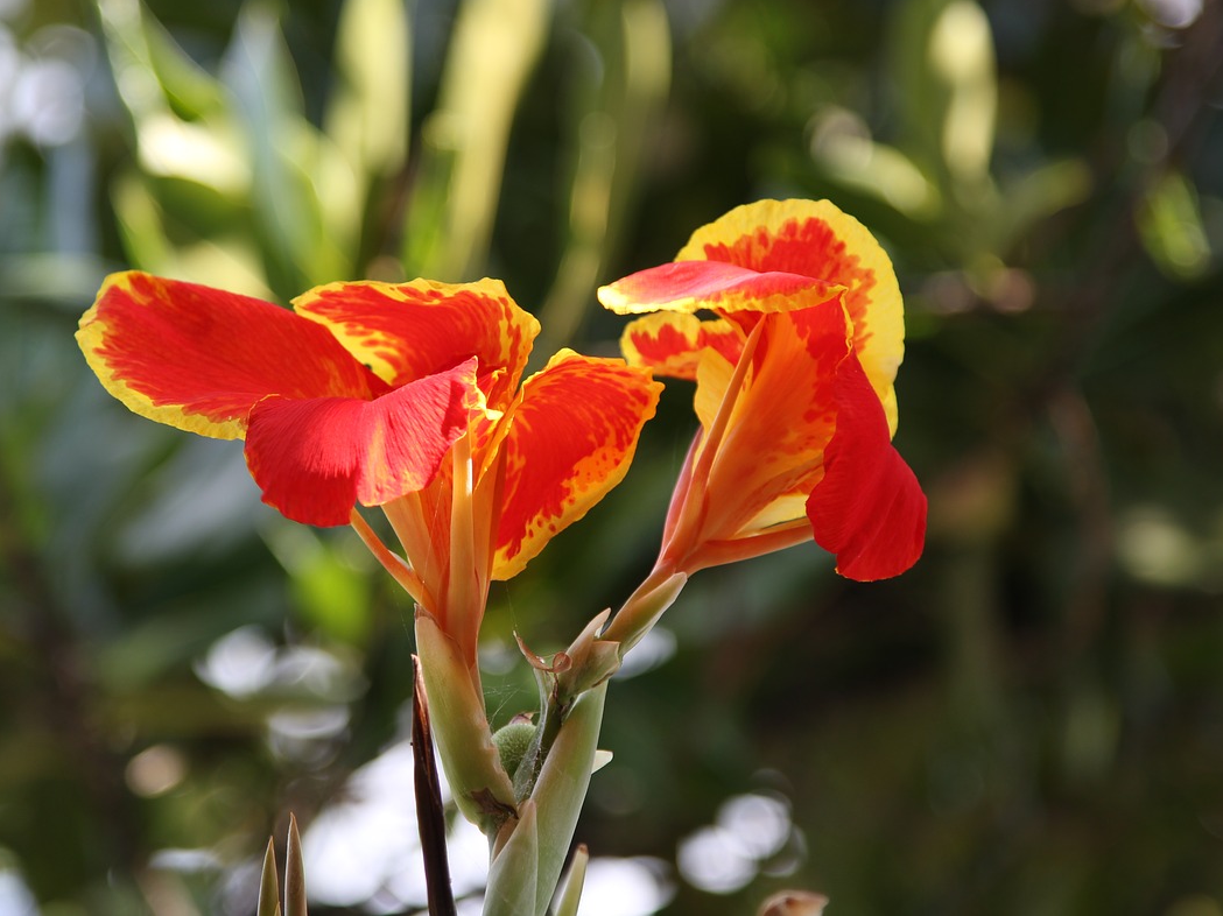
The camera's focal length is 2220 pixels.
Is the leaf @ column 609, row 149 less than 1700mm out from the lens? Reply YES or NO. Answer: YES
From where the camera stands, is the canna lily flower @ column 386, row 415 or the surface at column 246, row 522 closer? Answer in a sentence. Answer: Of the canna lily flower @ column 386, row 415 and the surface at column 246, row 522, the lower depth value goes to the canna lily flower @ column 386, row 415.
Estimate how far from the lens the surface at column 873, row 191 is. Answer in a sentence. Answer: In this image, the depth of the surface at column 873, row 191 is roughly 827mm.
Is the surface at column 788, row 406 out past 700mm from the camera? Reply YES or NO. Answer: NO
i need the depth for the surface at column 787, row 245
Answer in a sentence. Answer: The distance between the lens and the surface at column 787, row 245 is 453mm.
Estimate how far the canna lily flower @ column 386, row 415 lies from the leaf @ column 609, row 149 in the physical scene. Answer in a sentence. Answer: A straight line from the leaf @ column 609, row 149 to the canna lily flower @ column 386, row 415 would be 454mm long.
